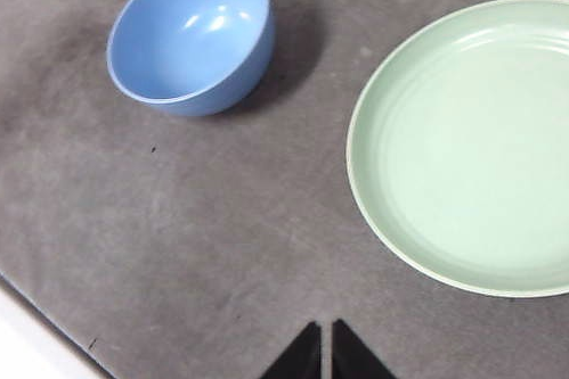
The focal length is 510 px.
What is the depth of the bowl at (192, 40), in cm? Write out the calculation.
True size ≈ 13.1 cm
Opposite edges: (110, 35), (274, 35)
Apparent size = 274 − 110 = 164 px
Depth = focal length × true size / apparent size = 510 × 13.1 / 164 = 40.7 cm
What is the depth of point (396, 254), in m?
0.332
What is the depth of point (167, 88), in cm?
41.7
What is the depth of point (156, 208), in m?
0.401
